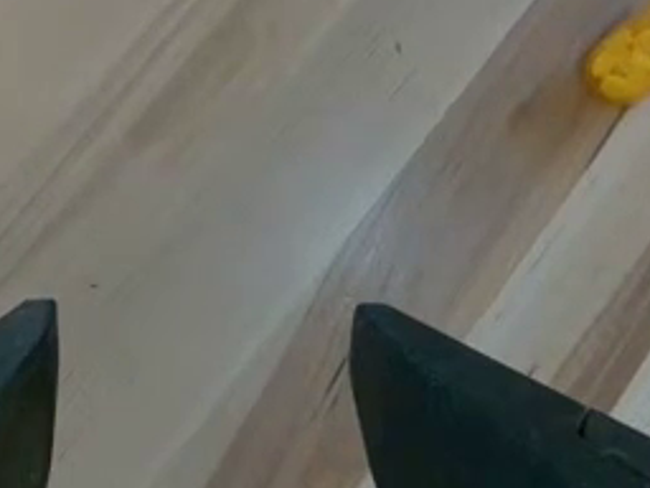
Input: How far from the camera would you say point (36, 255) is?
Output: Approximately 23.0 centimeters.
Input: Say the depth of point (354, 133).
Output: Approximately 26.2 centimeters.
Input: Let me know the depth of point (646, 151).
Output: Approximately 28.4 centimeters.
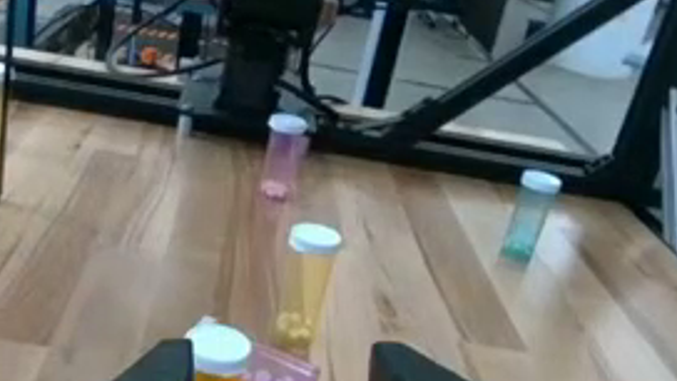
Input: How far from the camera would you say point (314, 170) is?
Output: Approximately 72.3 centimeters.
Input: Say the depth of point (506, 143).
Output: Approximately 84.3 centimeters.
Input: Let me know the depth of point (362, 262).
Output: Approximately 56.4 centimeters.
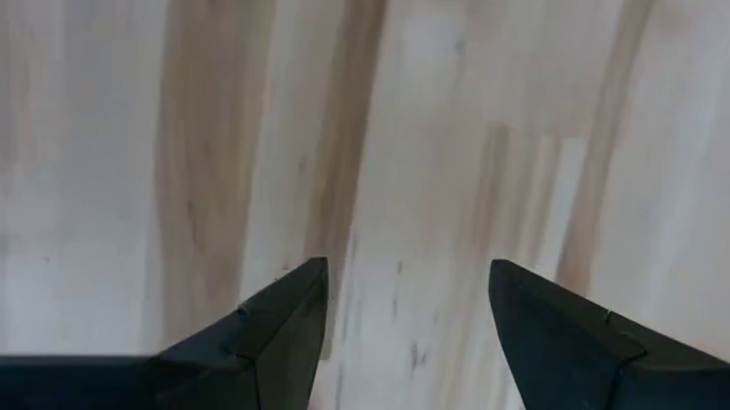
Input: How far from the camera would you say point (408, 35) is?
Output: Approximately 15.9 centimeters.
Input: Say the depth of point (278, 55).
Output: Approximately 16.5 centimeters.
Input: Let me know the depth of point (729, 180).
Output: Approximately 15.5 centimeters.
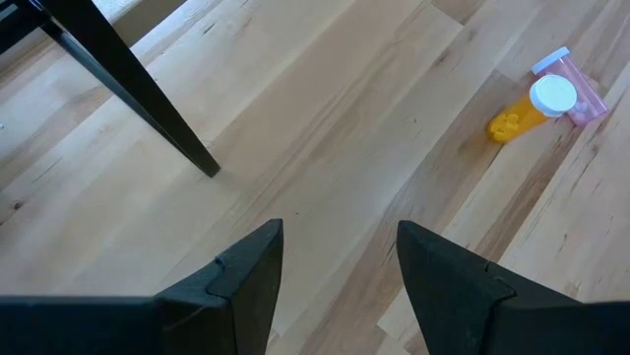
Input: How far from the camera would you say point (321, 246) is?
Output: Approximately 23.5 centimeters.
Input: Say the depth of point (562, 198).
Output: Approximately 25.1 centimeters.
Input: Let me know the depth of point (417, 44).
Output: Approximately 28.3 centimeters.
